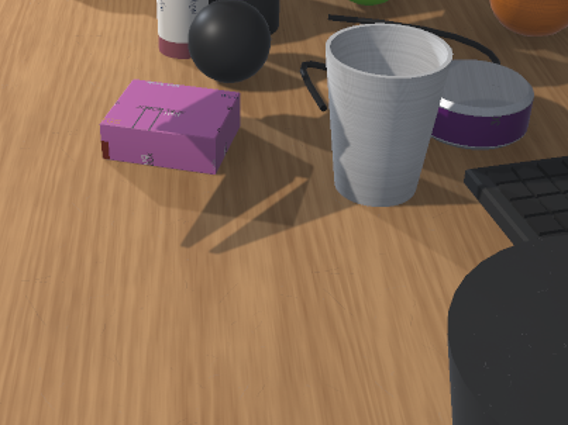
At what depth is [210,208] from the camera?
2.072 ft

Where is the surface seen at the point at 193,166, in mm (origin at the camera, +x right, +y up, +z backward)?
(-62, 32, -664)

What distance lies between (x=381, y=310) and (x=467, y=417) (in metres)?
0.213

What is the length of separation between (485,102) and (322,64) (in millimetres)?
162

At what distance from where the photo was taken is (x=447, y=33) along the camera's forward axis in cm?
85.7

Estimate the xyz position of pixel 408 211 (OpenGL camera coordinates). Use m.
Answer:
(0.081, 0.001, -0.636)

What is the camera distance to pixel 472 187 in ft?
2.136

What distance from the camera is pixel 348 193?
0.642 metres

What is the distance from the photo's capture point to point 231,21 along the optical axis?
2.408ft

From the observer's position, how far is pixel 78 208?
62.6cm

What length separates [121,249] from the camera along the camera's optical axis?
592 millimetres

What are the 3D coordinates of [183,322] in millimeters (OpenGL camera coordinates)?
(-56, -62, -540)

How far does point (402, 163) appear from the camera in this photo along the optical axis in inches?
24.34

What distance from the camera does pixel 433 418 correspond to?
0.489 m
